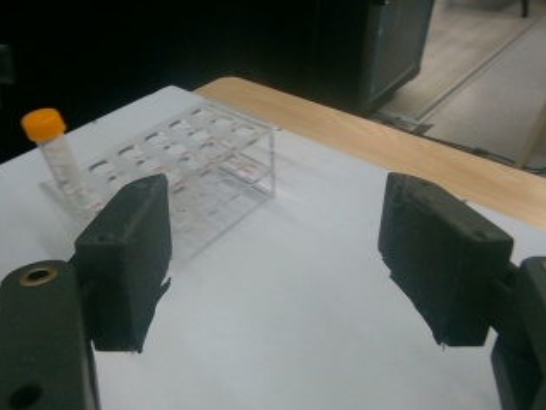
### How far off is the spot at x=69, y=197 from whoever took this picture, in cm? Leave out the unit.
23.7

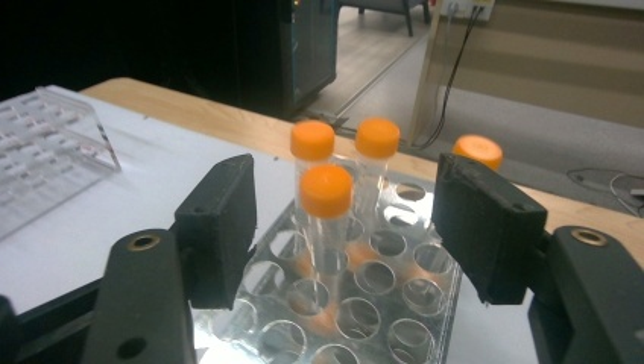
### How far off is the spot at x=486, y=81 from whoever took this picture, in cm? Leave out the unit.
126.7

